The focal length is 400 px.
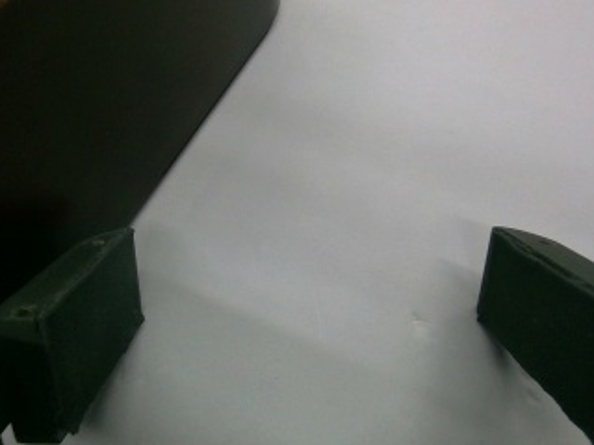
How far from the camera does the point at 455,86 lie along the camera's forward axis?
0.560 feet

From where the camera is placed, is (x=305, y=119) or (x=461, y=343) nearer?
(x=461, y=343)

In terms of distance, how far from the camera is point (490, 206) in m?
0.143

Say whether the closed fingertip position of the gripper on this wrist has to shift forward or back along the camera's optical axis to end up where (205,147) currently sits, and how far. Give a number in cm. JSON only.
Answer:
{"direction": "forward", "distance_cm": 4.2}

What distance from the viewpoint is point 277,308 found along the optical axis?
0.125 meters

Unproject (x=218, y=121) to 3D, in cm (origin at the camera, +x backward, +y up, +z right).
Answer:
(-16.1, 4.1, -3.2)

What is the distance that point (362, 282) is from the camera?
0.130 meters

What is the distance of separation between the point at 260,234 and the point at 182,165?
0.137 ft

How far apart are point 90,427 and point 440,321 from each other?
0.099 m

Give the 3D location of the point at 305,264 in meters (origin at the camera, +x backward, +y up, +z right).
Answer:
(-0.133, -0.014, 0.002)

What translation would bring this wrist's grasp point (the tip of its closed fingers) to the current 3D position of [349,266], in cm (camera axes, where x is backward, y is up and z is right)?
(-2.0, -0.8, 1.4)

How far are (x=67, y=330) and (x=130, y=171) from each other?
73 millimetres

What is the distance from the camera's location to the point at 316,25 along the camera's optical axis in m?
0.190

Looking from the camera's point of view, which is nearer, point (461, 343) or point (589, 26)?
point (461, 343)

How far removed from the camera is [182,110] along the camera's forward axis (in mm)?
144

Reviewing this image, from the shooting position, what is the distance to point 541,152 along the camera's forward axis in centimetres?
15.5

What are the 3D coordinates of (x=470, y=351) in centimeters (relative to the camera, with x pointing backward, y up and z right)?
(-11.8, -3.7, 4.9)

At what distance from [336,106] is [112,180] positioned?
0.092 m

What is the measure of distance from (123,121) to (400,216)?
0.095m

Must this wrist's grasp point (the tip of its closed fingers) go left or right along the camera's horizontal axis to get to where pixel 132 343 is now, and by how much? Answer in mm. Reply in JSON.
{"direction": "left", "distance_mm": 44}

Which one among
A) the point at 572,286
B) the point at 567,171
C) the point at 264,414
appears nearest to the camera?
the point at 572,286

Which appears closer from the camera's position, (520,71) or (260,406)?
(260,406)

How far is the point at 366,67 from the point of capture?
176 millimetres

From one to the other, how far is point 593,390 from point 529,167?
3.97 inches

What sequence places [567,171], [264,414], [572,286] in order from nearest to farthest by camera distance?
[572,286] → [264,414] → [567,171]

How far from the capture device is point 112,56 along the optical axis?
10.6 centimetres

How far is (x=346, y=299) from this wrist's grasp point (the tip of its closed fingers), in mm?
26
